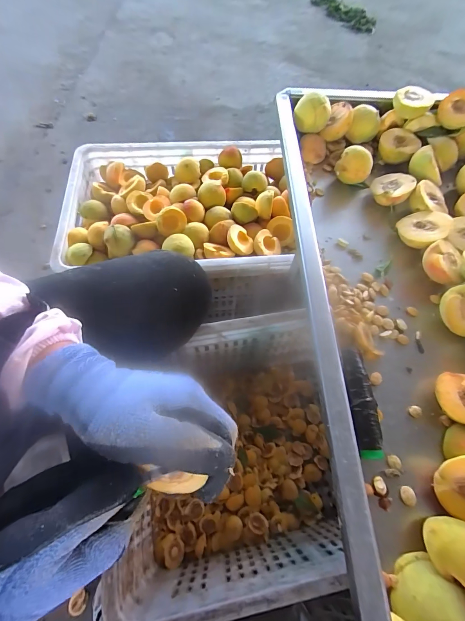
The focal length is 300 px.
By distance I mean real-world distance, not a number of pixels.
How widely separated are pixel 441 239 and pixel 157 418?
1.329ft

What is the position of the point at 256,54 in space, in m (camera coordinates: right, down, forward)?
(0.116, -1.210, 1.423)

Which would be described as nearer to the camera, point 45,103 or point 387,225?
point 387,225

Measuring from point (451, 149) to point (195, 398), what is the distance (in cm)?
54.7

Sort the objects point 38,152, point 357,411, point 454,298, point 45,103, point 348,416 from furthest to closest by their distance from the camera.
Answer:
point 45,103 → point 38,152 → point 454,298 → point 357,411 → point 348,416

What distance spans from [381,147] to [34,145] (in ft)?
4.158

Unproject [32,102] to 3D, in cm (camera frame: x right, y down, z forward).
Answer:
(-88.1, -91.6, 132.7)

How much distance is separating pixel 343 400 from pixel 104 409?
20.0 centimetres

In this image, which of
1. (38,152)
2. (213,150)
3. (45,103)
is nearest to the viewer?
(213,150)

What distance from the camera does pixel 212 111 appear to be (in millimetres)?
1253

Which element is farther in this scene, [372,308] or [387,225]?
[387,225]

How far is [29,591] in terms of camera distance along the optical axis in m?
0.164

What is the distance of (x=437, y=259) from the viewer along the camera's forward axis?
1.235 feet

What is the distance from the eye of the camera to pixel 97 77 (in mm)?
1368

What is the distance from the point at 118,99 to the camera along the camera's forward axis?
1283 mm

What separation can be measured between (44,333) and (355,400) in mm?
281

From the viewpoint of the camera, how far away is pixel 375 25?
1.638m

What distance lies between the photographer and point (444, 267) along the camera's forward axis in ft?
1.230

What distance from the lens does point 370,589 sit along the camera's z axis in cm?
21.1

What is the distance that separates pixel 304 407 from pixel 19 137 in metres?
1.497

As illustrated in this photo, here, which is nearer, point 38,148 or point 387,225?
point 387,225

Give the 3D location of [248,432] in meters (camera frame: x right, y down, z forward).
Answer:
(0.034, 0.259, 0.638)

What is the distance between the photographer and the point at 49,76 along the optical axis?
141.8 cm
